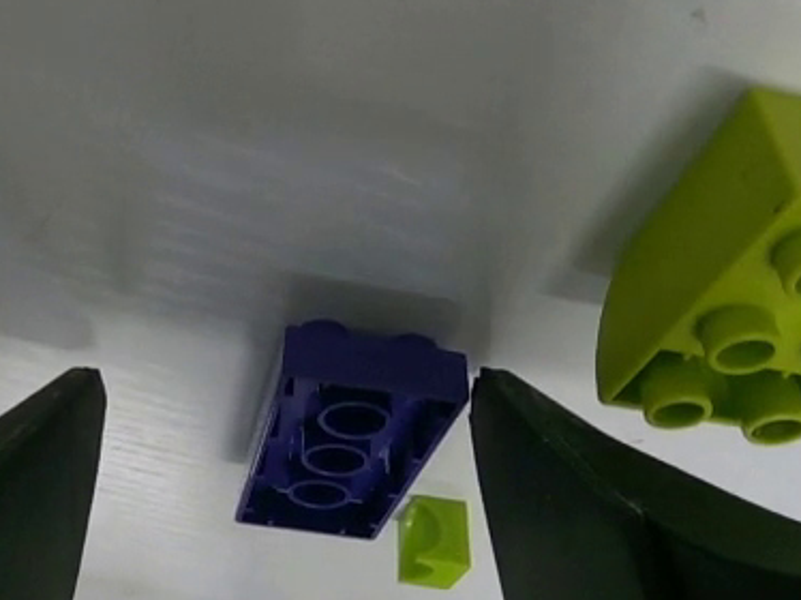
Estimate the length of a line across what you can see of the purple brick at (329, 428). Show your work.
True size ≈ 3.2 cm
Endpoints: (265, 412), (431, 454)
Apparent size = √((431 − 265)² + (454 − 412)²) = 171 px
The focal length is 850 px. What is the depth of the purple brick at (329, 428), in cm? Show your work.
Depth = focal length × true size ÷ apparent size = 850 × 3.2 ÷ 171 = 15.9 cm
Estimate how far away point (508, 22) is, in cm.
9.8
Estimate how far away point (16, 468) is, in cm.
10.1
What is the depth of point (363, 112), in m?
0.11
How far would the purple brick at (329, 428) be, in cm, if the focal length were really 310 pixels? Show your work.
Depth = focal length × true size ÷ apparent size = 310 × 3.2 ÷ 171 = 5.8 cm
